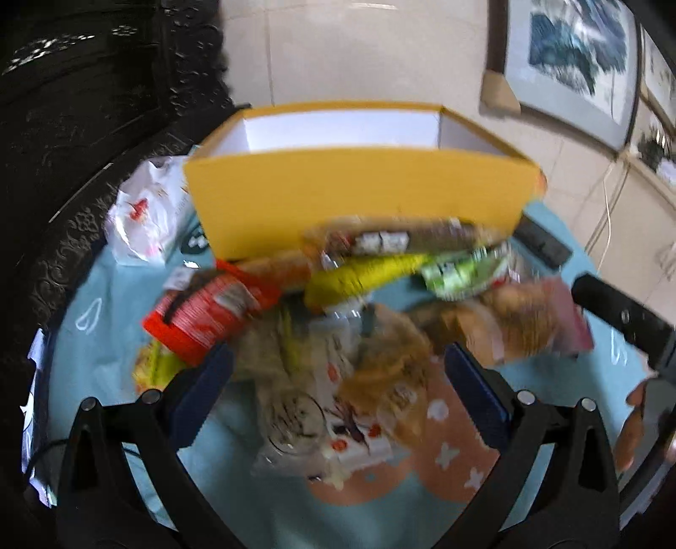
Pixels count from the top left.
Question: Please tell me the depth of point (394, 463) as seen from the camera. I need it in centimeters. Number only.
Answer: 13.1

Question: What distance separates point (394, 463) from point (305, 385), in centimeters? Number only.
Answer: 8.1

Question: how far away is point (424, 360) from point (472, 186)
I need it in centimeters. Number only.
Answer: 15.3

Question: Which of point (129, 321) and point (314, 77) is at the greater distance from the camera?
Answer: point (314, 77)

